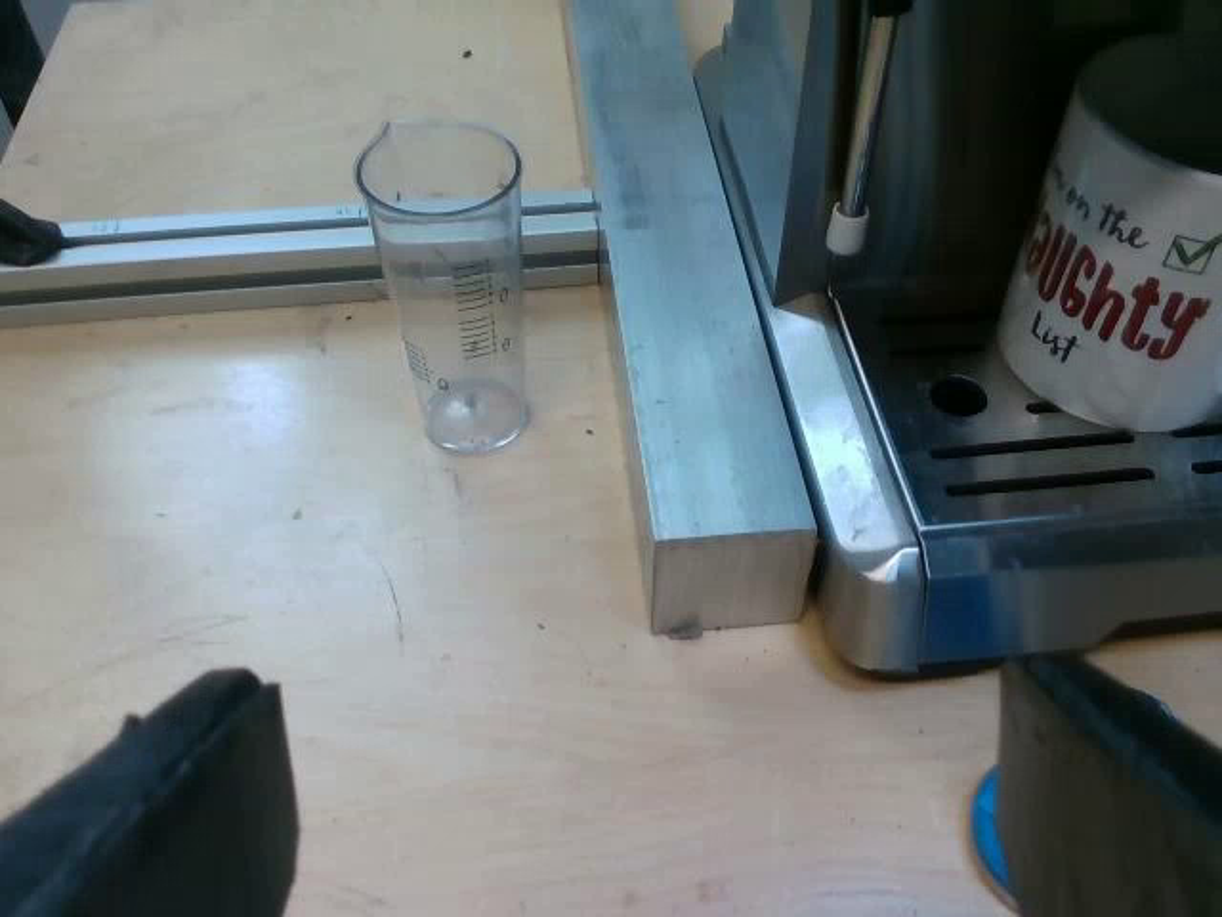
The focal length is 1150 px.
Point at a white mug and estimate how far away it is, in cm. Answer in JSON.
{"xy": [1110, 329], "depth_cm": 34.3}
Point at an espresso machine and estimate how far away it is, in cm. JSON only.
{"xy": [816, 211], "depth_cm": 38.7}
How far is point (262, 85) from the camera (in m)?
0.606
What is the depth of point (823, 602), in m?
0.365
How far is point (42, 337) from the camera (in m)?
0.479
